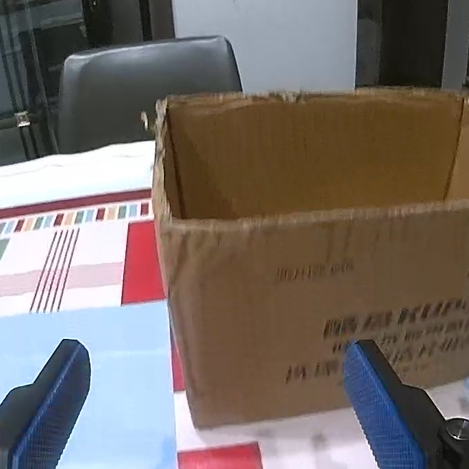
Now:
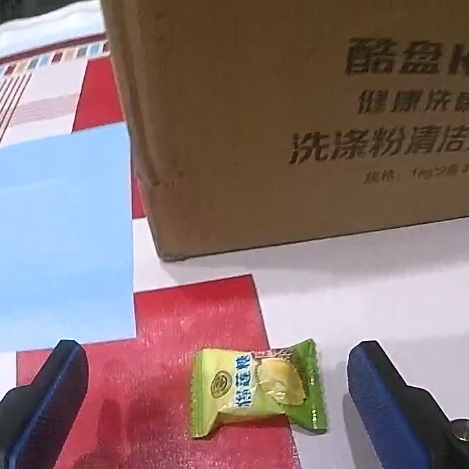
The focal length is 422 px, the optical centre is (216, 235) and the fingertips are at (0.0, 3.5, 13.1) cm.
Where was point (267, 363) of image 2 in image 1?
out of view
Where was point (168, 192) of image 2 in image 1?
[205, 397]
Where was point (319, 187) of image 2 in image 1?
[306, 389]
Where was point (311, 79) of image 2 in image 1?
[300, 341]
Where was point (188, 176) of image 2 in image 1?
[219, 387]
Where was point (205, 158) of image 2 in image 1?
[230, 380]
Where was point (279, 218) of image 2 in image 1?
[278, 405]
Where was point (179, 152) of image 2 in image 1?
[213, 375]
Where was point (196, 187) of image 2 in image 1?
[224, 392]
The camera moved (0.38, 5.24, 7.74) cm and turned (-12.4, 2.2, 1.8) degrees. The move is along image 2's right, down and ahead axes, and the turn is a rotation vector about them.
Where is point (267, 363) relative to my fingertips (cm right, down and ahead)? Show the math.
Same point in image 1: out of view, so can't triangulate
Depth ≈ 12.9 cm
Right of the camera ≈ 1.6 cm
Down from the camera ≈ 4.1 cm
From the fingertips = (right, down, depth) − fingertips = (1.6, 4.1, 12.9) − (0.0, 3.5, 13.1) = (1.6, 0.6, -0.2) cm
Would closing now pinch that exact spot? yes
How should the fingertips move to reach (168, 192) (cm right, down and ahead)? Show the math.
Same point in image 1: (205, 397)
Lens distortion: too large to triangulate
Depth ≈ 14.3 cm
Right of the camera = (x − centre x) × depth / focal length = (168 − 216) × 14.3 / 422 = -1.6 cm
Down from the camera = (y − centre y) × depth / focal length = (192 − 235) × 14.3 / 422 = -1.5 cm
From the fingertips = (right, down, depth) − fingertips = (-1.6, -1.5, 14.3) − (0.0, 3.5, 13.1) = (-1.6, -5.0, 1.2) cm
Would closing now pinch that exact spot? no
